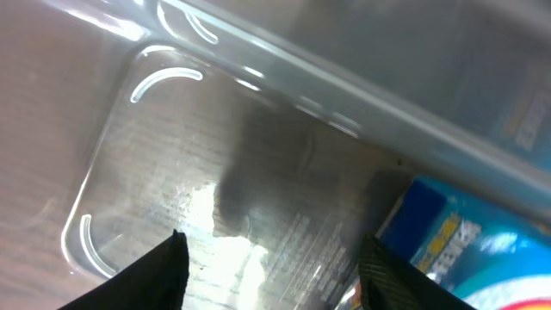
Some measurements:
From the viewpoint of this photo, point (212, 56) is 11.4 centimeters away.
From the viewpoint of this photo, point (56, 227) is 12.5 centimeters away.
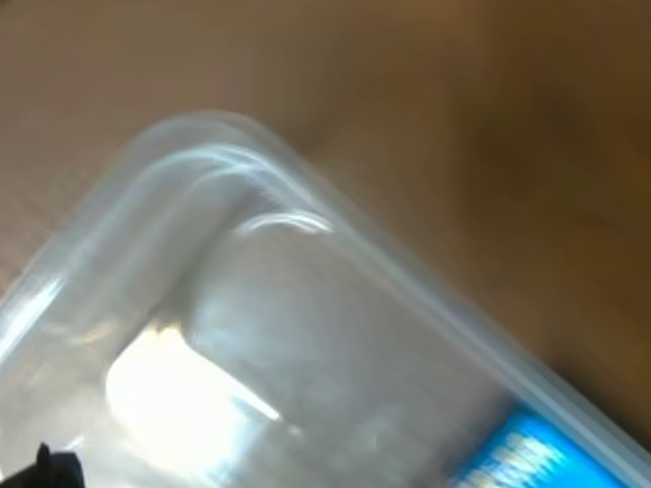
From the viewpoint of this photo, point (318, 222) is 24.1 centimeters away.
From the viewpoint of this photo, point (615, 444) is 24.0 centimeters away.
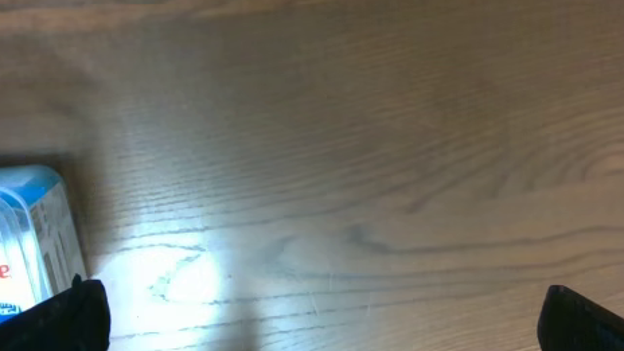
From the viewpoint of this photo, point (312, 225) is 36.6 centimeters away.
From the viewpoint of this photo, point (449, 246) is 38.9 centimeters away.
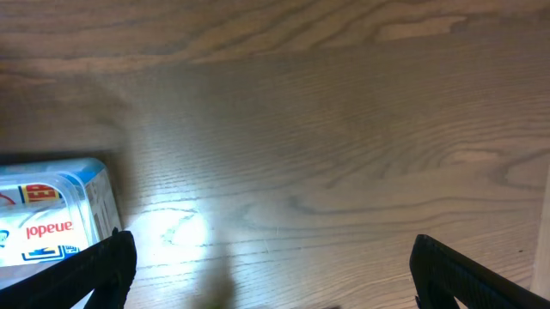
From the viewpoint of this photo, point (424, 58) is 35.0 centimeters away.
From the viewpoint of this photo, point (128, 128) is 31.8 centimeters away.
